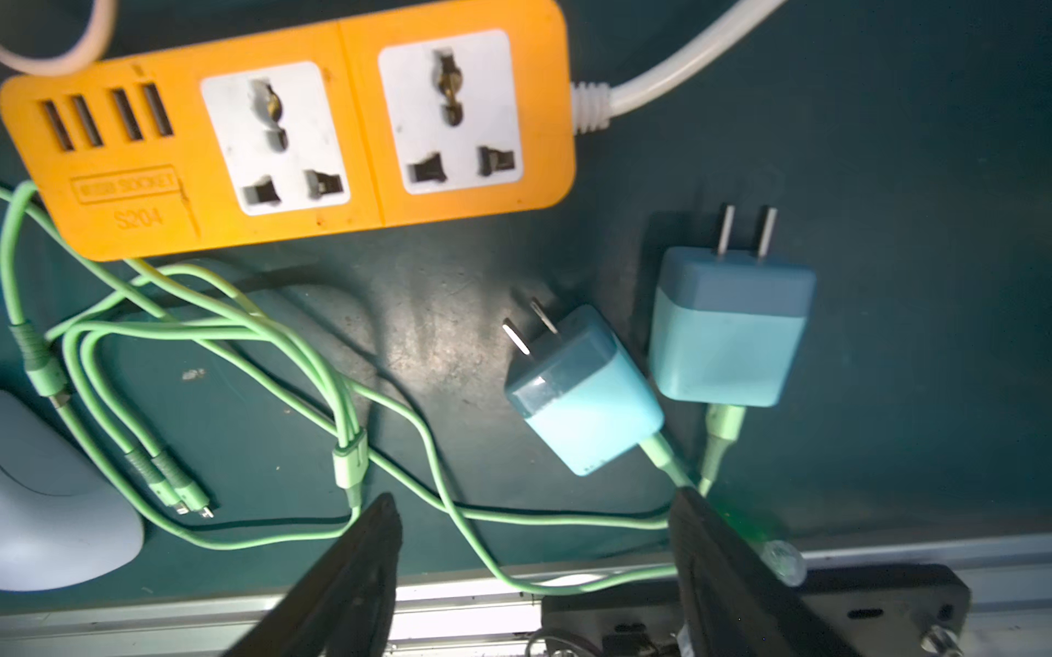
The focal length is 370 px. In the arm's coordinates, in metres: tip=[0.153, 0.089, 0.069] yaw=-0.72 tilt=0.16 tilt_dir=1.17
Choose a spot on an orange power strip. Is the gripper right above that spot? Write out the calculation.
Orange power strip: pixel (392, 117)
Where the gripper would land: (534, 427)
Error right in the picture ≈ -0.040 m
Error up in the picture ≈ 0.093 m
Picture right, in the arm's axes = (cos(yaw), sin(yaw)) = (cos(-0.72), sin(-0.72)) = (0.752, -0.659)
Picture up, in the arm's axes = (-sin(yaw), cos(yaw)) = (0.659, 0.752)
Move = error right × picture right + error up × picture up = -0.040 × (0.752, -0.659) + 0.093 × (0.659, 0.752) = (0.031, 0.096) m
Target = tip + move = (0.153, 0.089) + (0.031, 0.096) = (0.184, 0.185) m
Distance to move = √(0.031² + 0.096²) = 0.101 m
Lined up (within 0.02 m)? 0.101 ≥ 0.02, so no
